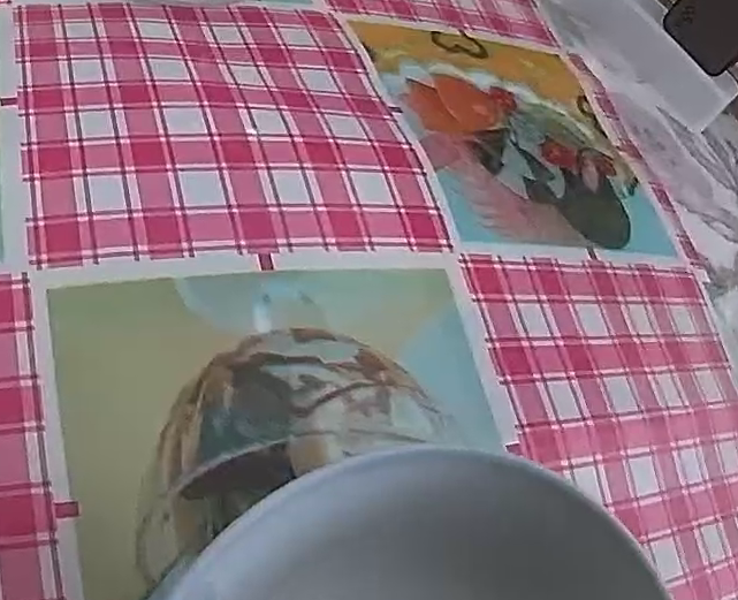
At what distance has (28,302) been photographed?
15.8 cm

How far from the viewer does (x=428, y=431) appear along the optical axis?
0.601ft

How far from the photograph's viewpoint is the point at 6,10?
21.5cm

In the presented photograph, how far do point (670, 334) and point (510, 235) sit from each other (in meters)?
0.07

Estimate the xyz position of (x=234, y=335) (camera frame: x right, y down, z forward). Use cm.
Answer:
(-3.4, 0.9, 17.5)

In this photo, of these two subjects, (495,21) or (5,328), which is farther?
(495,21)

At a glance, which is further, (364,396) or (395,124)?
(395,124)

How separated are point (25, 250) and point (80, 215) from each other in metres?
0.02

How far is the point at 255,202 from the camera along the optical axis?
7.85 inches

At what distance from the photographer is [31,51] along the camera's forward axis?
205 mm

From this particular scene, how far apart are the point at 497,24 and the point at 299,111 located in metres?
0.15

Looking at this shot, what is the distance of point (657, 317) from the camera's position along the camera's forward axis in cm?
25.1

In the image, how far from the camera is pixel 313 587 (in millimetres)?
115

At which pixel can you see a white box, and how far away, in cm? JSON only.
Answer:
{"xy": [639, 38], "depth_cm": 35.6}

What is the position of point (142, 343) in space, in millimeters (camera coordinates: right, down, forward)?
(-54, 10, 164)

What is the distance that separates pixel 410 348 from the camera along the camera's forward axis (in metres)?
0.19

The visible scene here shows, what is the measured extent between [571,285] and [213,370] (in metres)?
0.13

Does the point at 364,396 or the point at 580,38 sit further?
the point at 580,38
